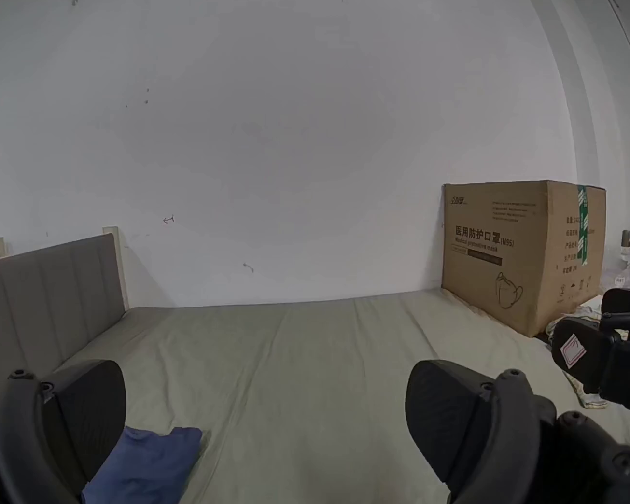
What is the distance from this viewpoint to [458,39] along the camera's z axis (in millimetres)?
1075

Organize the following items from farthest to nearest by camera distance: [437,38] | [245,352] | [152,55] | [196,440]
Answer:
1. [437,38]
2. [152,55]
3. [245,352]
4. [196,440]

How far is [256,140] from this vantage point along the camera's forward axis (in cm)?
103.7

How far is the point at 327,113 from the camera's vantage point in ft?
3.498

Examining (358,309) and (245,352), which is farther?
(358,309)

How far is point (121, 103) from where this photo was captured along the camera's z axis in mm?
886

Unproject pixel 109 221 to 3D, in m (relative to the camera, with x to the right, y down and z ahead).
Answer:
(-0.899, -0.130, 0.971)

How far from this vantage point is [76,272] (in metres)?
0.672

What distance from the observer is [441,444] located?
0.067 m

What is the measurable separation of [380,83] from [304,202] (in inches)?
25.76

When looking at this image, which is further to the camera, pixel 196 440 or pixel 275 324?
pixel 275 324

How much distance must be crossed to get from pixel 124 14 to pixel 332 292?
1743 millimetres

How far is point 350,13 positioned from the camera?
3.236ft

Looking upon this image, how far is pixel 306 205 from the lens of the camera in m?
1.122

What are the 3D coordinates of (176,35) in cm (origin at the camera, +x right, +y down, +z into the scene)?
(-58.3, -99.5, 87.0)

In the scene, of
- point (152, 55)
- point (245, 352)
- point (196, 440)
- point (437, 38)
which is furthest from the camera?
point (437, 38)

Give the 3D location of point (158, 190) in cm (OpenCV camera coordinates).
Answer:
(-64.9, -25.8, 99.6)

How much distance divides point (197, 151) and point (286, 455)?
107.3 centimetres

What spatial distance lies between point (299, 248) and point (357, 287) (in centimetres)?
31.6

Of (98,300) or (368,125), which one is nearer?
(98,300)

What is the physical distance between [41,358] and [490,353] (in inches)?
49.99

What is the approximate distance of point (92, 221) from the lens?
0.953 m

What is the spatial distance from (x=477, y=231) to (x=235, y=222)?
100.1 cm
